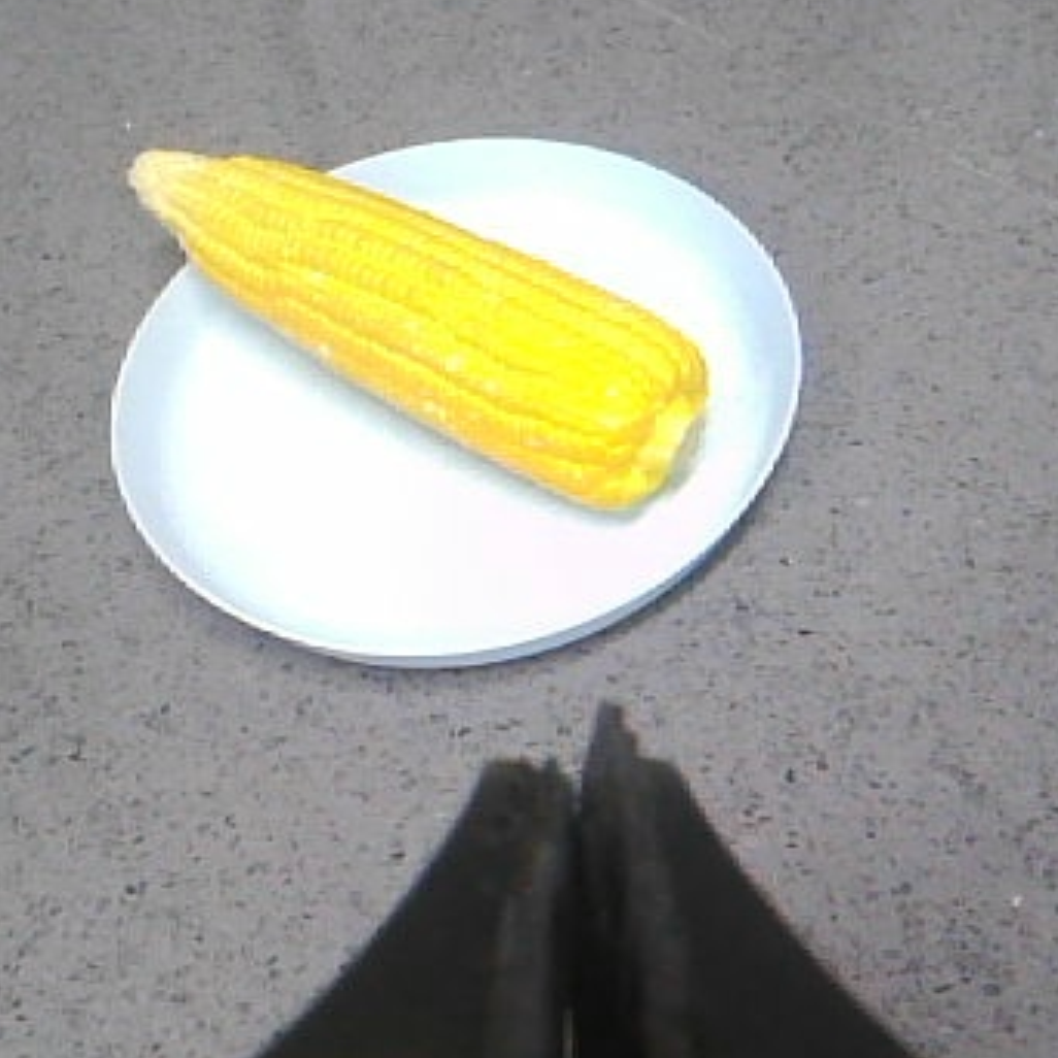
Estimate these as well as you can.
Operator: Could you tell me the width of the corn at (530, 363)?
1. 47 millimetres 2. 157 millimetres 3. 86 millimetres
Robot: 1
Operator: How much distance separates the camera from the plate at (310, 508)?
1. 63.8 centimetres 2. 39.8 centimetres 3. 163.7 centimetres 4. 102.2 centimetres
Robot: 2
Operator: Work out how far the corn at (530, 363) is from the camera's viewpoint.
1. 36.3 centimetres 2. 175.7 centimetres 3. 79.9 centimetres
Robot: 1
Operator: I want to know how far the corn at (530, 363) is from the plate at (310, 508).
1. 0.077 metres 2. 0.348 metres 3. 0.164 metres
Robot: 1
